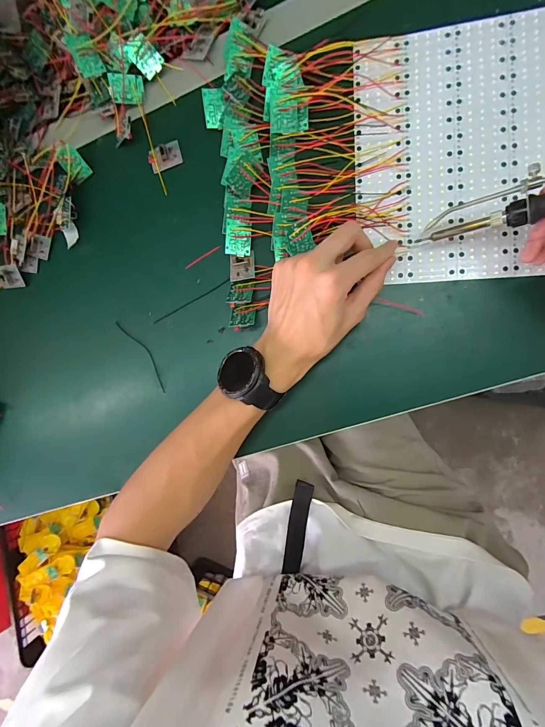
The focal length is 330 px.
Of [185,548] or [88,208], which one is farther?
[185,548]

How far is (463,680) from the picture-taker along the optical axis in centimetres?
24.5

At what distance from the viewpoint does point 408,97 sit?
31.8cm

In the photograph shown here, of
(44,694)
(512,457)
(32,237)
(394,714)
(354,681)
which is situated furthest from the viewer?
(512,457)

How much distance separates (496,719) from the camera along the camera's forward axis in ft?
0.719

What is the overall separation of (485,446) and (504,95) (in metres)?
0.943

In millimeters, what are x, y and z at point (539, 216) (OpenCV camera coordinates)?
(202, -111, 248)

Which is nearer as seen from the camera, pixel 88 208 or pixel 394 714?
pixel 394 714

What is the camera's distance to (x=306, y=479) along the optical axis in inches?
18.30

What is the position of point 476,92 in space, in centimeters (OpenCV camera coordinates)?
(19.1, -25.3, 30.6)

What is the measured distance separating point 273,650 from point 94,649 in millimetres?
138

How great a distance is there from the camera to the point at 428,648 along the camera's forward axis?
0.271 metres

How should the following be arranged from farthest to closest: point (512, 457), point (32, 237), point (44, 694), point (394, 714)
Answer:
point (512, 457), point (32, 237), point (394, 714), point (44, 694)

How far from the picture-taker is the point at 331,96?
0.313m

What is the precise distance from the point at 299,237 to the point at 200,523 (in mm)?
1178

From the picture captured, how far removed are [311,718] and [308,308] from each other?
0.969ft

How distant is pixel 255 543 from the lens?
1.478 feet

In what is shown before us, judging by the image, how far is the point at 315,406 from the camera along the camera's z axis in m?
0.342

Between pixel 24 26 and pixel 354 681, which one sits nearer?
pixel 354 681

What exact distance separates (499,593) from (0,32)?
876 millimetres

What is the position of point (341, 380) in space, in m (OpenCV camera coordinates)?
(0.070, 0.017, 0.337)

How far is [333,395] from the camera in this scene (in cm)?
33.9

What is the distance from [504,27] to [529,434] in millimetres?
991
